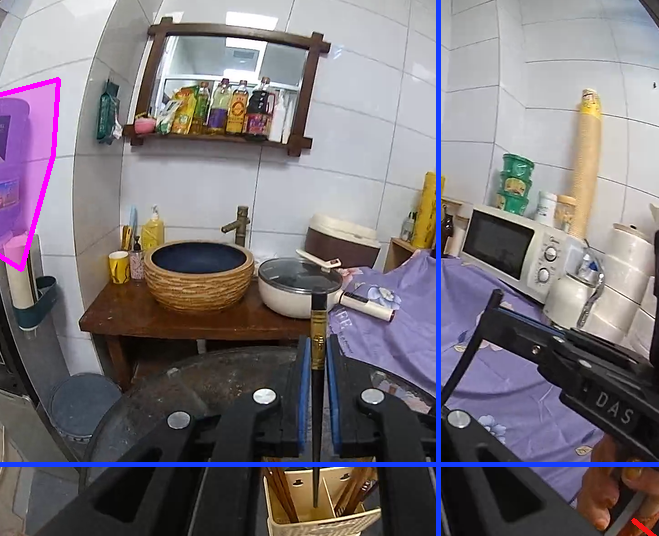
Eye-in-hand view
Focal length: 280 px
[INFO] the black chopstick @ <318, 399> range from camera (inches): 4.8
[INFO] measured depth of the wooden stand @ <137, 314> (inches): 28.0
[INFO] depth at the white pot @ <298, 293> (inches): 32.2
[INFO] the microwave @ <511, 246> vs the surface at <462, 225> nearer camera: microwave @ <511, 246>
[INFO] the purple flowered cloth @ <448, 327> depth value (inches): 35.5
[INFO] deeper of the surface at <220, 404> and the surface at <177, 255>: surface at <177, 255>
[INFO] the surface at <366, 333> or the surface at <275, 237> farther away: surface at <275, 237>
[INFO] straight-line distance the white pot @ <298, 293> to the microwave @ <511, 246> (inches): 30.0
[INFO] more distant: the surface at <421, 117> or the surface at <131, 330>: surface at <421, 117>
